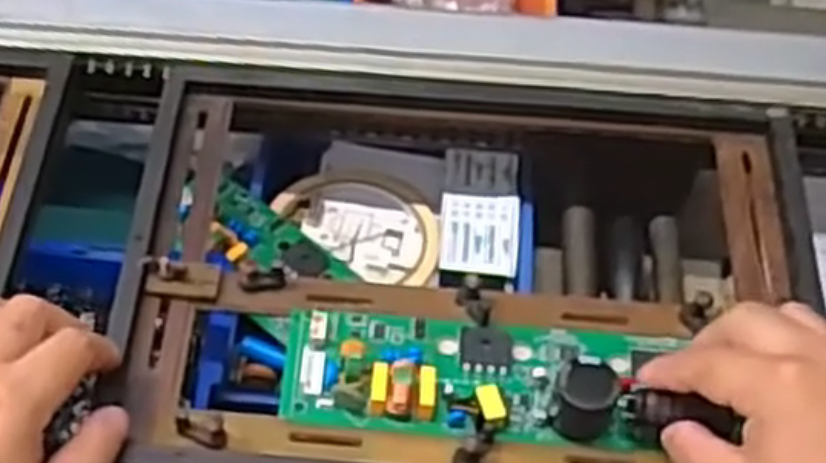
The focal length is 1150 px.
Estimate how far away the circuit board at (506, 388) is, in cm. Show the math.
Edge pixels: (280, 388), (740, 423)
True span ≈ 18.7 cm
Span in the image = sqrt((740 - 280)^2 + (423 - 388)^2) = 461 px
Distance from the camera = focal length * true span / span in the image = 1150 * 18.7 / 461 = 46.6 cm
